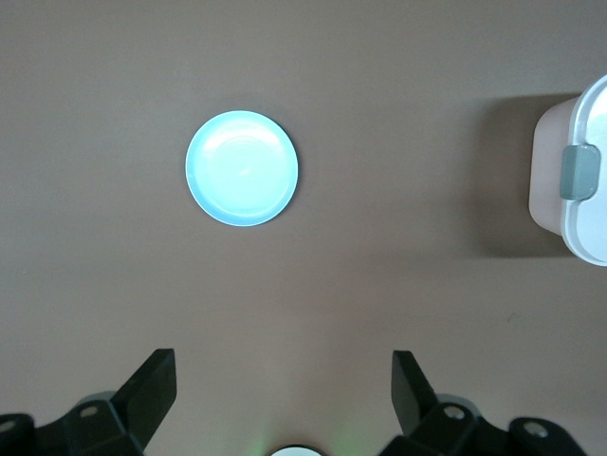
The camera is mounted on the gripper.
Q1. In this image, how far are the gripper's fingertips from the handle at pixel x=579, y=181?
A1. 446 millimeters

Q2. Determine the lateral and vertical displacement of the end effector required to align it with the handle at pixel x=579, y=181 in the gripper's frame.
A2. right: 334 millimeters, then up: 98 millimeters

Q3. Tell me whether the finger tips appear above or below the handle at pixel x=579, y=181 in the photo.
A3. below

